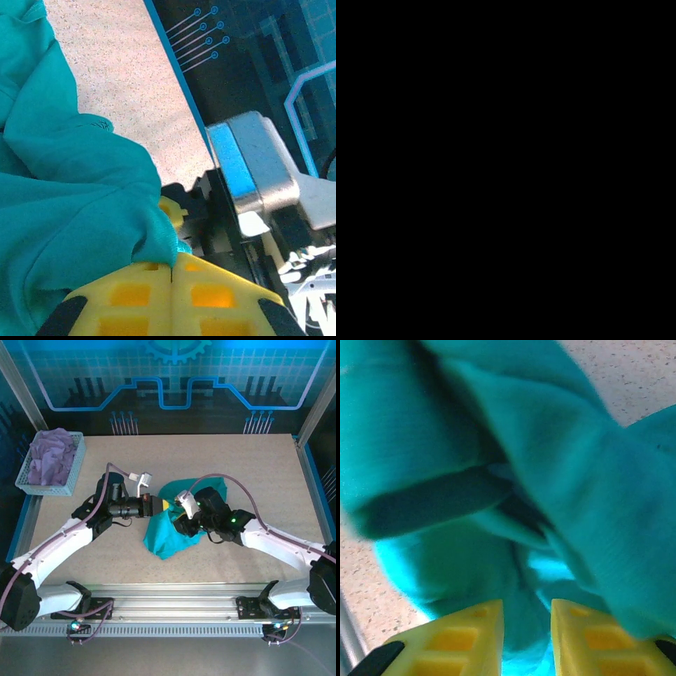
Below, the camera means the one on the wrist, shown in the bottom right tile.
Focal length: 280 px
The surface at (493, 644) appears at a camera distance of 2.7 in.
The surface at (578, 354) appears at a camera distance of 12.8 in.
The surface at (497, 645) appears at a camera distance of 3.1 in.
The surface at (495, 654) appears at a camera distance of 3.0 in.
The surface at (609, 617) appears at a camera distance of 2.9 in.
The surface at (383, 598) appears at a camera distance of 10.9 in.
